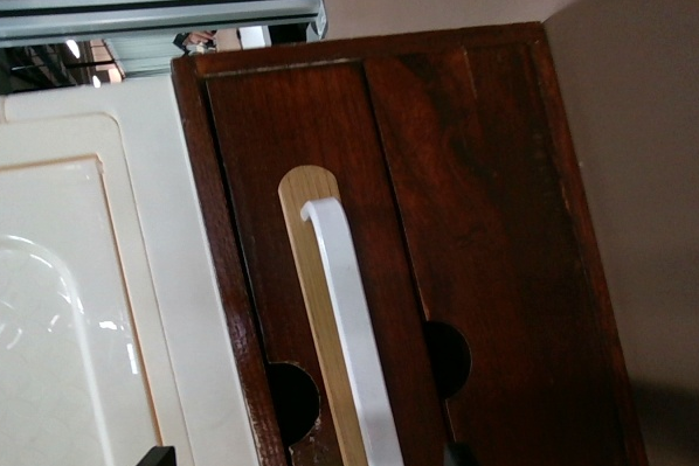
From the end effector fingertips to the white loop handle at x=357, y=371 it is 3.9 centimeters.
